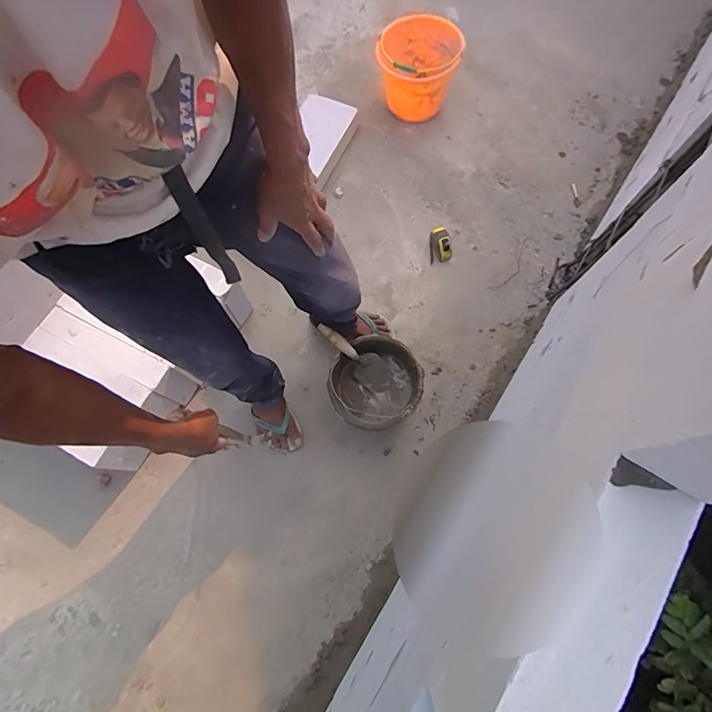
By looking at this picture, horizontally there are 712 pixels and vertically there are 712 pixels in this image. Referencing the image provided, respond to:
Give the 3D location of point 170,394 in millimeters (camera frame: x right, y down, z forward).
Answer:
(-511, 104, 1163)

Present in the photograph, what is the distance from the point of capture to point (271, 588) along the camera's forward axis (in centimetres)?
110.8

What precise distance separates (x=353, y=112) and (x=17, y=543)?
5.325 feet

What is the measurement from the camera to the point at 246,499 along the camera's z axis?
117.3 centimetres

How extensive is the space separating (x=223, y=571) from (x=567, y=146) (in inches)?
65.80

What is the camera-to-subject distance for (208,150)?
0.455 m

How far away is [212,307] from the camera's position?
75.0cm

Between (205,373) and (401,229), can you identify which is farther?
(401,229)

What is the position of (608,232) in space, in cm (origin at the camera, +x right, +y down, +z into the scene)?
(62.5, -30.5, 104.8)

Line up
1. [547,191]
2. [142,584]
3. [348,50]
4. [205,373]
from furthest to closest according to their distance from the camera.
[348,50], [547,191], [142,584], [205,373]

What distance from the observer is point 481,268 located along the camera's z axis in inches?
52.63

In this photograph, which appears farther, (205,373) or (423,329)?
(423,329)

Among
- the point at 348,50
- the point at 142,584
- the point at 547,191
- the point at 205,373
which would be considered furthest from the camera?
the point at 348,50

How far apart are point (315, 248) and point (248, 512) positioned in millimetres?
823

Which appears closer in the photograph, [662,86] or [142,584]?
[142,584]

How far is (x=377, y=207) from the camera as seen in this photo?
1.418 m

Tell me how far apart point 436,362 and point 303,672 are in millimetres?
871

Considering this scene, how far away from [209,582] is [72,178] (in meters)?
1.102

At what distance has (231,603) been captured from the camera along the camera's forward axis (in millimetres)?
1087

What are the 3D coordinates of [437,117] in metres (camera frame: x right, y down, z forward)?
(0.286, -0.840, 1.489)

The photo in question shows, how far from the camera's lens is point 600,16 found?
5.191 feet

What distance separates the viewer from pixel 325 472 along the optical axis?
117.8cm

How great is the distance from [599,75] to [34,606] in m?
2.319
